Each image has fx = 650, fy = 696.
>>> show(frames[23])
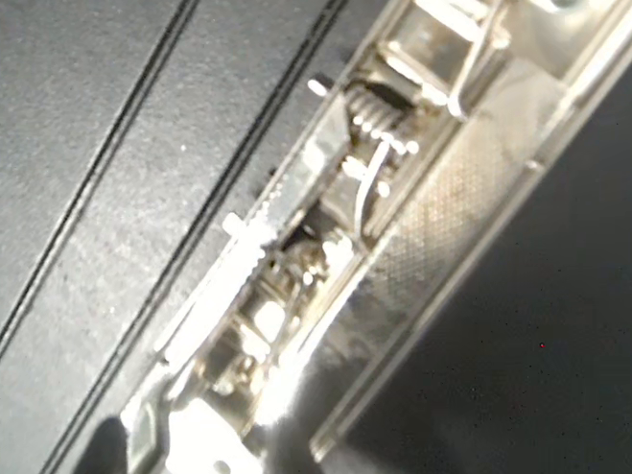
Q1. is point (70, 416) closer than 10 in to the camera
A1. Yep.

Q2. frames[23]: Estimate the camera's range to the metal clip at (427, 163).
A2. Approximately 3.8 in.

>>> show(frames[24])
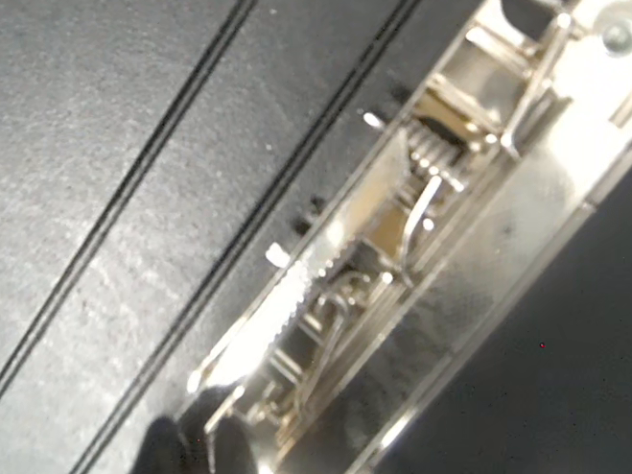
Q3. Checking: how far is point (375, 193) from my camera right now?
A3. Approximately 3.9 in.

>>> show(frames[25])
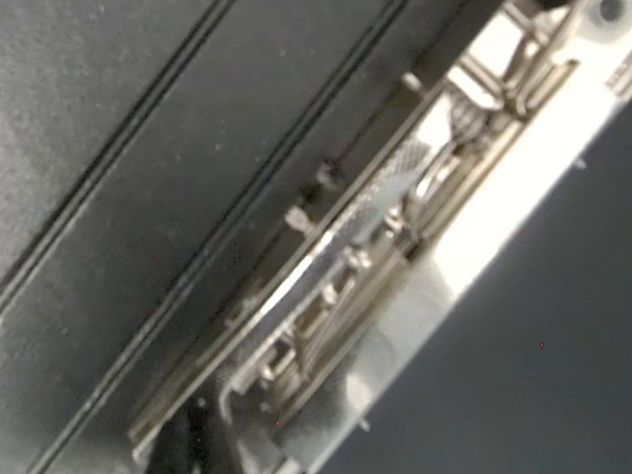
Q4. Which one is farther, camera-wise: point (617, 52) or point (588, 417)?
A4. Point (588, 417).

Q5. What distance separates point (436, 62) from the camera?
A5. Approximately 3.8 in.

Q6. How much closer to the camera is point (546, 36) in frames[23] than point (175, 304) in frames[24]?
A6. 0.8 in.

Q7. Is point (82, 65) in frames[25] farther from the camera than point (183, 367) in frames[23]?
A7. Nope.

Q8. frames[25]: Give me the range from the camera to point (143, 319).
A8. Approximately 3.9 in.

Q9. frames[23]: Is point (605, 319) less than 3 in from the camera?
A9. Nope.

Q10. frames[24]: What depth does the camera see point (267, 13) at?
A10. Approximately 3.8 in.

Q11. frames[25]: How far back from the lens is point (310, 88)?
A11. Approximately 3.7 in.

